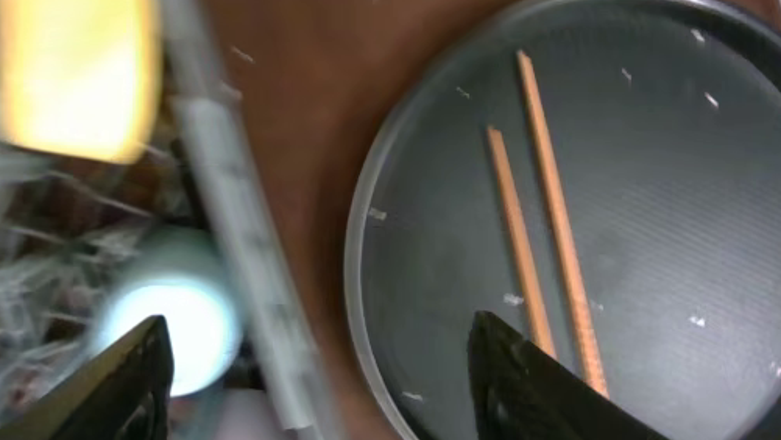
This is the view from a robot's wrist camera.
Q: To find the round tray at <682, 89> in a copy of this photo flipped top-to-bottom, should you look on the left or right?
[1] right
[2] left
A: 1
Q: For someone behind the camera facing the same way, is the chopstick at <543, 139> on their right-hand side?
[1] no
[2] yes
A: 2
